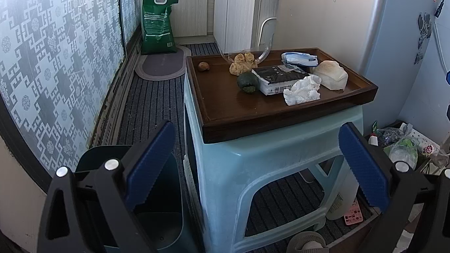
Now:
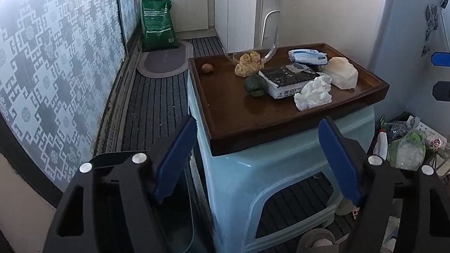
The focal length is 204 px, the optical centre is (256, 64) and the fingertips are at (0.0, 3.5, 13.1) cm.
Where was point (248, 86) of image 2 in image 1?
[241, 82]
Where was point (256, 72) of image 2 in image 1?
[249, 70]
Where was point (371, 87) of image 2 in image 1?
[359, 88]
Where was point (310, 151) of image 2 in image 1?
[298, 145]
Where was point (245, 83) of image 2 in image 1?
[238, 80]
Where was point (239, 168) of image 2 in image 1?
[229, 156]
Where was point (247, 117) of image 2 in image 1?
[238, 110]
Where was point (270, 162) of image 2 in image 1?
[259, 153]
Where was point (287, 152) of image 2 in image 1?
[275, 145]
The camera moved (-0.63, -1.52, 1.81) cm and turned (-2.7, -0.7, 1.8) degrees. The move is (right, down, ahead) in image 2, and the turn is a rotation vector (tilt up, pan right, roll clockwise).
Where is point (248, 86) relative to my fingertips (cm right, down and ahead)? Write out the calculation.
In image 1: (241, 82)
Lens distortion: small
Corrected for the turn = (241, 82) rotated by (2.7, 0.7, -1.8) degrees = (244, 73)
Disparity in y = 73 - 86 = -13 px
Pixels from centre = 73 - 64 = 9 px
Depth = (focal length * move down - pixels from centre * move ahead) / disparity = (204 * (-1.52) - 9 * 1.81) / (-13) = (-310.08 - 16.29) / (-13) = -326.37 / (-13) = 25.1 cm
Right of the camera = (x - centre x) * depth / focal length = (248 - 256) * 25.1 / 204 = -1.0 cm
Down from the camera = (y - centre y) * depth / focal length = (86 - 64) * 25.1 / 204 = 2.7 cm
Offset = (right, down, depth) - fingertips = (-1.0, 2.7, 25.1) - (0.0, 3.5, 13.1) = (-1.0, -0.8, 12.0) cm
Between the fingers? no
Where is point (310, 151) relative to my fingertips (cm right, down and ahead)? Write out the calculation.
In image 1: (298, 145)
Lens distortion: too large to triangulate
Estimated depth: about 21.2 cm
Right of the camera: about 6.2 cm
Down from the camera: about 9.9 cm
Offset = (right, down, depth) - fingertips = (6.2, 9.9, 21.2) - (0.0, 3.5, 13.1) = (6.2, 6.4, 8.1) cm
Between the fingers? no
